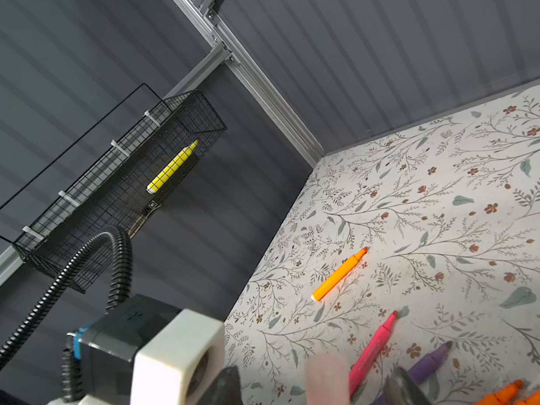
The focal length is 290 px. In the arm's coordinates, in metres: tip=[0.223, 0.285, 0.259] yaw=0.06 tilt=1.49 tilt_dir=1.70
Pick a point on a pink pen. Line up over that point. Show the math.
Pink pen: pixel (373, 350)
Spot straight below the gripper: (333, 400)
Offset right in the picture ≈ -0.085 m (as if seen from straight overhead; perspective puts the point's pixel right of the landing spot)
Offset up in the picture ≈ 0.167 m
Picture right, in the arm's axes = (cos(yaw), sin(yaw)) = (cos(0.06), sin(0.06)) = (0.998, 0.060)
Picture up, in the arm's axes = (-sin(yaw), cos(yaw)) = (-0.060, 0.998)
Move = offset right * picture right + offset up * picture up = -0.085 * (0.998, 0.060) + 0.167 * (-0.060, 0.998) = (-0.095, 0.162) m
Target = tip + move = (0.223, 0.285) + (-0.095, 0.162) = (0.128, 0.447) m
Distance to move = sqrt((-0.095)^2 + 0.162^2) = 0.188 m
Lined up to begin with (within 0.02 m)? 0.188 >= 0.02, so no
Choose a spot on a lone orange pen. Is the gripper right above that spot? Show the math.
Lone orange pen: pixel (338, 274)
Spot straight below the gripper: (333, 400)
Offset right in the picture ≈ -0.118 m
Offset up in the picture ≈ 0.310 m
Picture right, in the arm's axes = (cos(yaw), sin(yaw)) = (cos(0.06), sin(0.06)) = (0.998, 0.060)
Picture up, in the arm's axes = (-sin(yaw), cos(yaw)) = (-0.060, 0.998)
Move = offset right * picture right + offset up * picture up = -0.118 * (0.998, 0.060) + 0.310 * (-0.060, 0.998) = (-0.136, 0.302) m
Target = tip + move = (0.223, 0.285) + (-0.136, 0.302) = (0.087, 0.587) m
Distance to move = sqrt((-0.136)^2 + 0.302^2) = 0.331 m
Lined up (within 0.02 m)? 0.331 >= 0.02, so no
